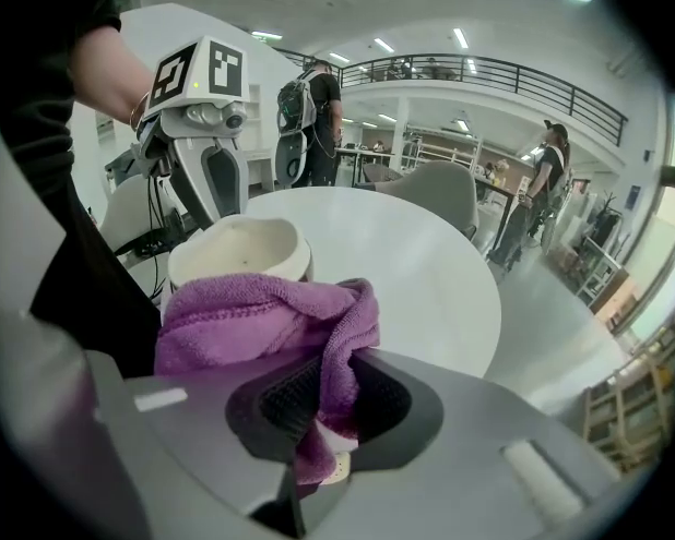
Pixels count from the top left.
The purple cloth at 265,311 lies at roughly 9 cm from the camera.
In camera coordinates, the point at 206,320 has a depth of 7 cm.
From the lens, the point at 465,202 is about 51 cm away.
